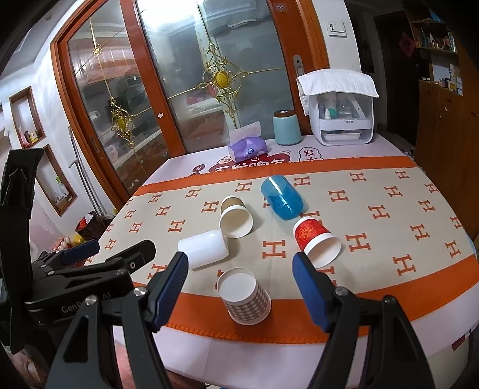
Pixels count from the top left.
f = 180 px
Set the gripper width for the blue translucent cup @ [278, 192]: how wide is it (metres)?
approx. 0.066 m
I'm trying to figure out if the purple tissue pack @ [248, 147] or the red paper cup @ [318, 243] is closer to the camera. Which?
the red paper cup
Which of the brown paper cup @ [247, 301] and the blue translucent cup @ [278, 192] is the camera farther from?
the blue translucent cup
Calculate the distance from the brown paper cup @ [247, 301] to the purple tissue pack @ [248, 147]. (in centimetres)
approx. 56.9 cm
